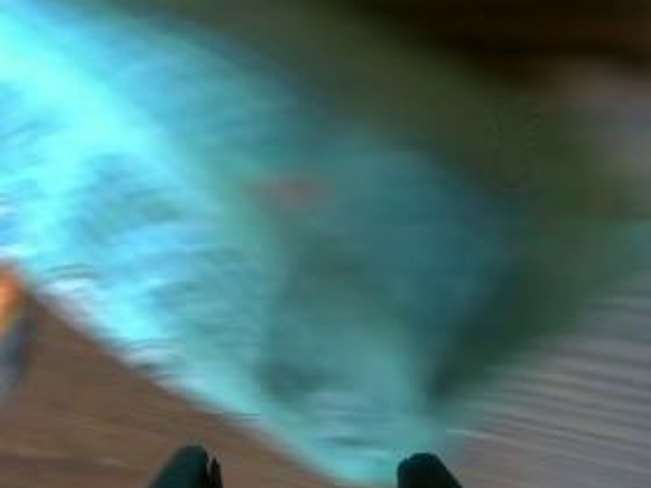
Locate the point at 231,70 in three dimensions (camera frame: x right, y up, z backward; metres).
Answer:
(-0.013, 0.024, -0.103)

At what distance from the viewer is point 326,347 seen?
0.371ft

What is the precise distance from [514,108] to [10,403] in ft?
0.563

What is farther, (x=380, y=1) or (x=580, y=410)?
(x=580, y=410)

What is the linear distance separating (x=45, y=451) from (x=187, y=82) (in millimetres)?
164

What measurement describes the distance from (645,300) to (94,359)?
12.8cm

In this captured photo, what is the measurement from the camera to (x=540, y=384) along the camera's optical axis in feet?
0.462

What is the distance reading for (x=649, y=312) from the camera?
12.3 centimetres

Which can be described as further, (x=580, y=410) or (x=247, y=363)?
(x=580, y=410)

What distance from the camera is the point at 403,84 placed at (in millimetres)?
106

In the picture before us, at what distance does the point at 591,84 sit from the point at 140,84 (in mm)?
63

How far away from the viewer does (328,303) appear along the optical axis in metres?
0.111

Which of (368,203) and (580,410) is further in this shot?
(580,410)

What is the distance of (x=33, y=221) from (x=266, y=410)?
48 millimetres

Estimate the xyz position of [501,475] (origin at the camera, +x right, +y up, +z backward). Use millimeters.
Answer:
(37, -49, -161)

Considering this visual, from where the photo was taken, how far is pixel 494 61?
0.105m

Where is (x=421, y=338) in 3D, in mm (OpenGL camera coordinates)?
(14, -14, -113)

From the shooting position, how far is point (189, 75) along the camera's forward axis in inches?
4.09

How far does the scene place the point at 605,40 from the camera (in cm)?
9.8

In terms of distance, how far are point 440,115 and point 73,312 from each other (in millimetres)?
109

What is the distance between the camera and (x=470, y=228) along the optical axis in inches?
4.32
